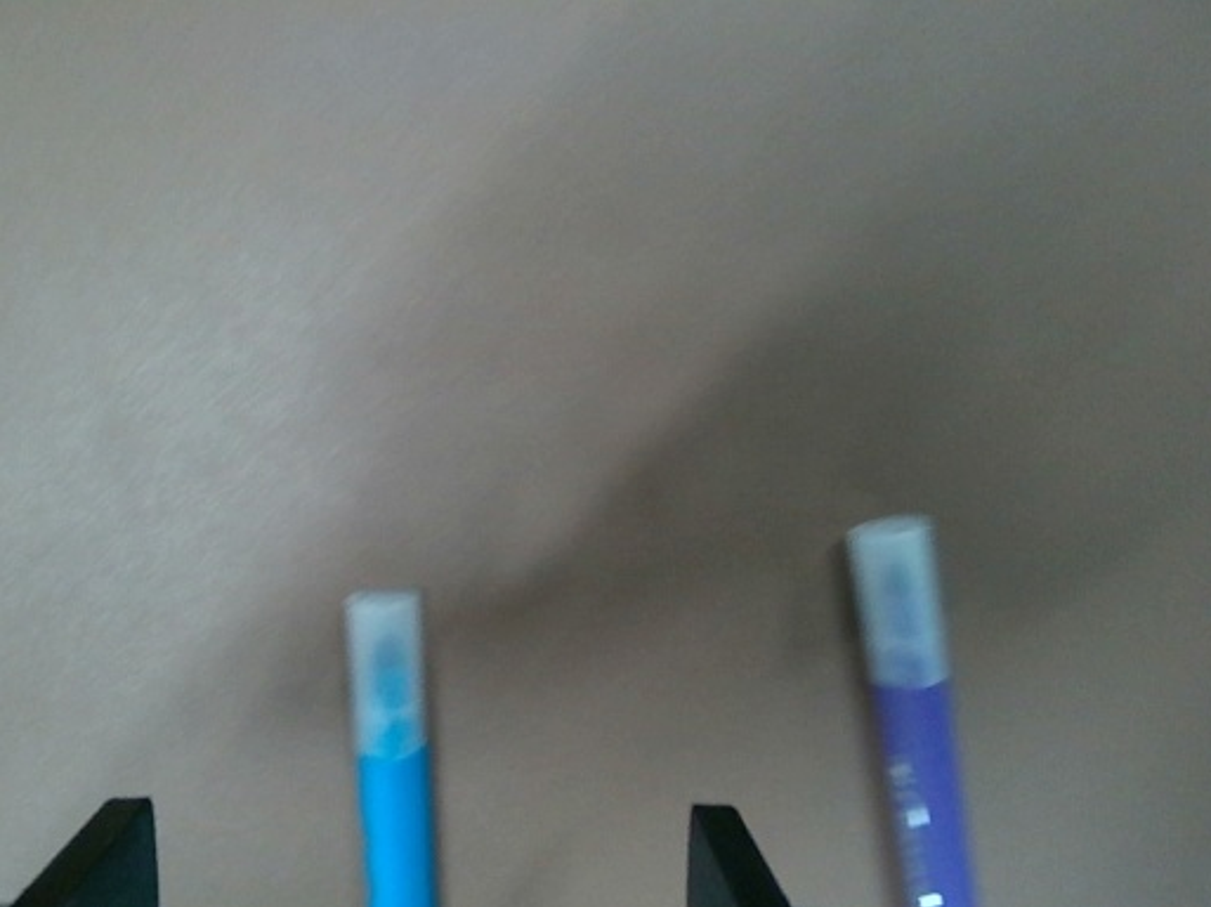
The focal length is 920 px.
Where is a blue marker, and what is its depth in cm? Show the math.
Location: (383, 620)
Endpoints: (362, 825), (431, 821)
Size in pixels = sqrt((431 - 362)**2 + (825 - 821)**2) = 69 px
Actual size ~ 1.6 cm
Distance from the camera = focal length * actual size / size in pixels = 920 * 1.6 / 69 = 21.3 cm
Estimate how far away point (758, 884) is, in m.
0.122
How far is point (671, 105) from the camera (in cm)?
19.2
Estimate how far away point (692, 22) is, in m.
0.189
